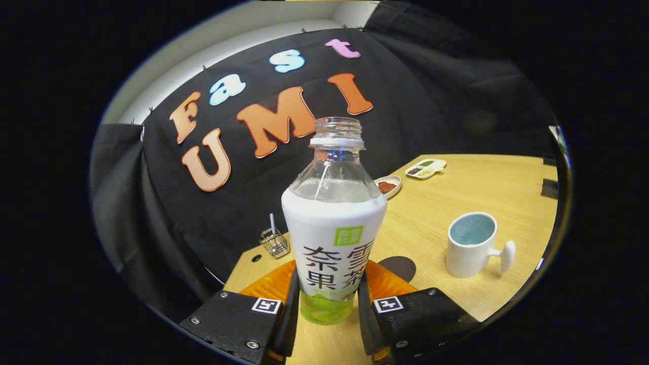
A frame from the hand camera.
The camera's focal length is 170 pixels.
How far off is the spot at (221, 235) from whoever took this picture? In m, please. 0.650 meters
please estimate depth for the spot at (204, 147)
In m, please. 0.577 meters
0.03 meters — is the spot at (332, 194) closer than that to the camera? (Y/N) N
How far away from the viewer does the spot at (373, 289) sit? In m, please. 0.084 meters
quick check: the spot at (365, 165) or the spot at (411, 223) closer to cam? the spot at (411, 223)
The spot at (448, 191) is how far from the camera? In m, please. 0.397 meters
